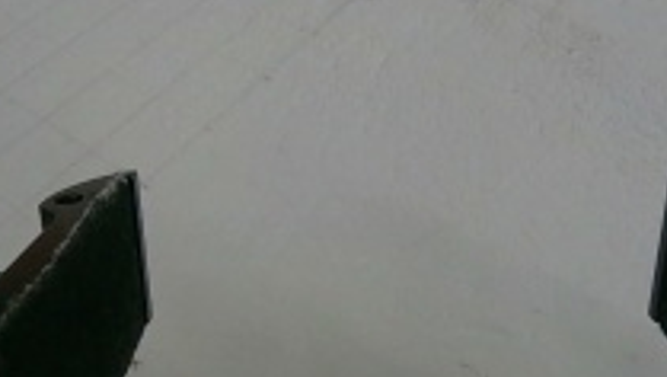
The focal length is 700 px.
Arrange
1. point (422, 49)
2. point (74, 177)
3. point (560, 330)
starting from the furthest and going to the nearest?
point (422, 49), point (74, 177), point (560, 330)

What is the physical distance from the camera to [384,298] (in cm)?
15.4

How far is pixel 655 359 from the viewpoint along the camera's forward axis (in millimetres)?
143

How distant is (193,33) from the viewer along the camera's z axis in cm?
21.2

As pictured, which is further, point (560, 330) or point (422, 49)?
point (422, 49)

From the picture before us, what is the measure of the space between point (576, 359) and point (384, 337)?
4.0 centimetres

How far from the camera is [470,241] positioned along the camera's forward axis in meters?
0.162

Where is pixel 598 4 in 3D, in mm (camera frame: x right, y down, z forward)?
(82, -57, 216)

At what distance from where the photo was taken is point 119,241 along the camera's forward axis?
9.3 cm

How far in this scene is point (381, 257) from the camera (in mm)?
160

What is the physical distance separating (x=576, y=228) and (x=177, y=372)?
9.6 cm

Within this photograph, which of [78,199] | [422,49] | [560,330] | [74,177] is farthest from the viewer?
[422,49]

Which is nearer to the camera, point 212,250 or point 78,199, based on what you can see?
point 78,199

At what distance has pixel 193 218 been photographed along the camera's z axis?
0.168 meters

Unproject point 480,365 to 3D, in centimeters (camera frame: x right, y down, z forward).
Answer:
(3.0, 3.6, 14.3)

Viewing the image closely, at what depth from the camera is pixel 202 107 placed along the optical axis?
0.629 ft

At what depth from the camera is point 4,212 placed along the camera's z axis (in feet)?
0.561

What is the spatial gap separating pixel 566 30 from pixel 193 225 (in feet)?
0.410

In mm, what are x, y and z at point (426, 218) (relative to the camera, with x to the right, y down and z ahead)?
(22, 7, 166)

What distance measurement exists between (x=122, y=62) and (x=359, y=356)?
0.115m

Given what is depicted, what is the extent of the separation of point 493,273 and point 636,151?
5.5 cm

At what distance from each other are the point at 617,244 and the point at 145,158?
0.388 feet

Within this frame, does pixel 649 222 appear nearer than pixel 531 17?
Yes
